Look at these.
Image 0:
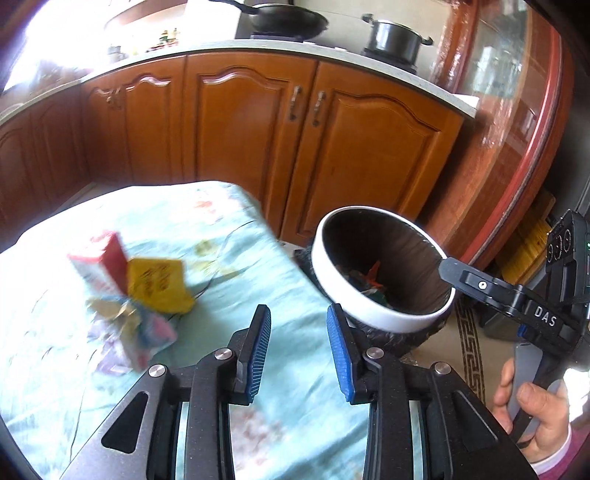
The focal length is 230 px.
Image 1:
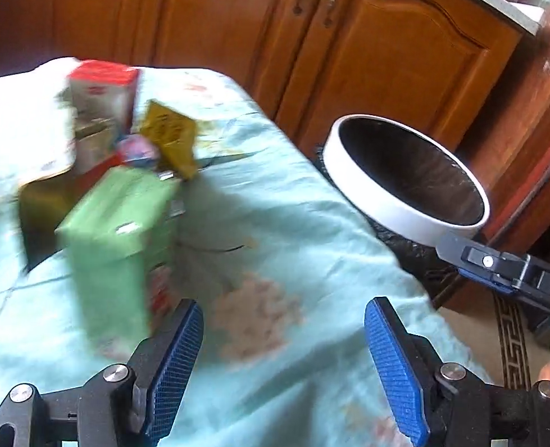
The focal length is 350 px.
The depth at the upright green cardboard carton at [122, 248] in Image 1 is 125 millimeters.
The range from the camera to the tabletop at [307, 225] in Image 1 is 277 millimeters.
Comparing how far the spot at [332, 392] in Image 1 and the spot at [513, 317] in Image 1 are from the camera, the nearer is the spot at [332, 392] in Image 1.
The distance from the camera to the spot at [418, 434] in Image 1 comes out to 63 millimeters.
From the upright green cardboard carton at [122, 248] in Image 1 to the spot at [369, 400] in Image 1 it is 167 millimeters.
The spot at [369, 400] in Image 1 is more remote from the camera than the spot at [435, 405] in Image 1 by 121 millimeters.
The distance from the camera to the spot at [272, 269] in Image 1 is 241 millimeters.
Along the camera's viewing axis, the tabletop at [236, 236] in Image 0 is 266 millimeters out.
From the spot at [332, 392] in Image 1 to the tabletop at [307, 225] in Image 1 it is 134 millimeters.
